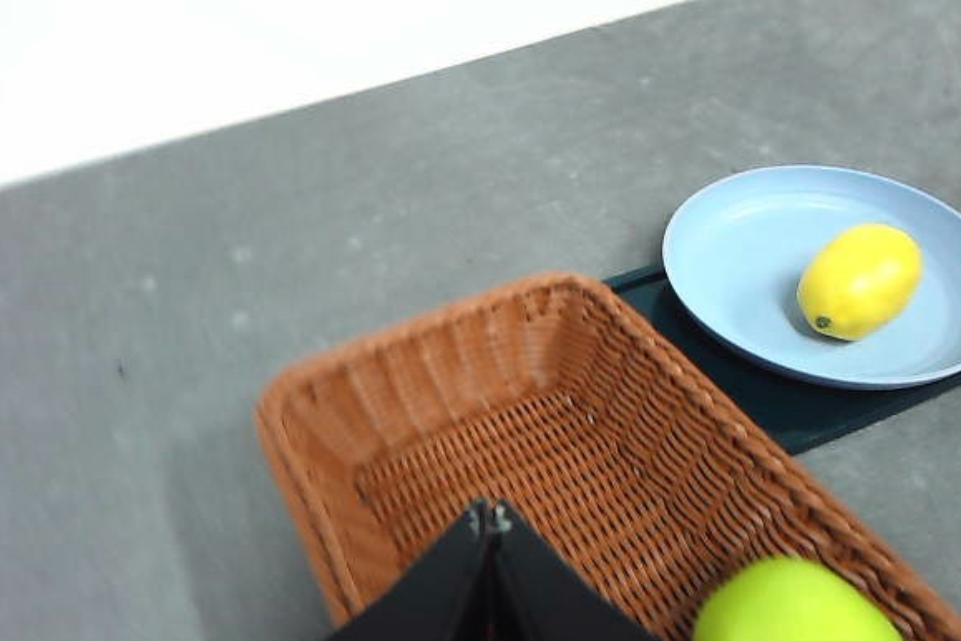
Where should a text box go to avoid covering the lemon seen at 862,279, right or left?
Left

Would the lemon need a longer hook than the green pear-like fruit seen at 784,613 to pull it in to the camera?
Yes

